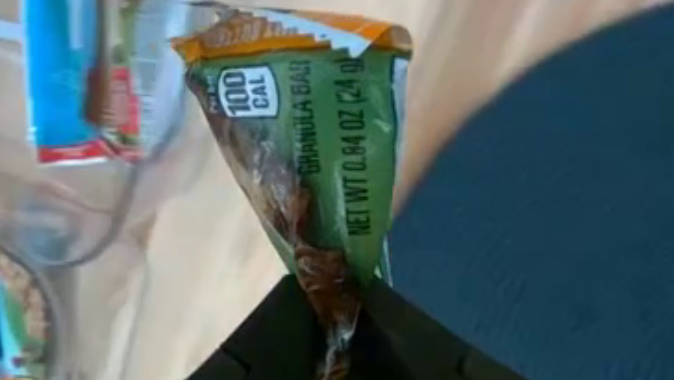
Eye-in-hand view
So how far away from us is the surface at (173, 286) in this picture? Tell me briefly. The camera is 317mm from the surface at (173, 286).
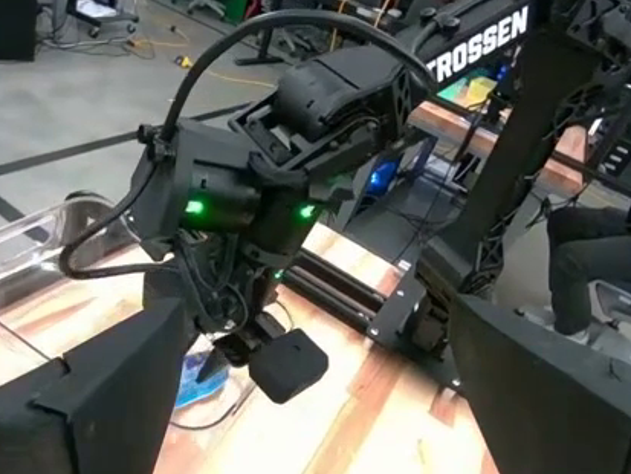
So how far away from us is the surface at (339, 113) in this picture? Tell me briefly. The camera is 300mm from the surface at (339, 113).
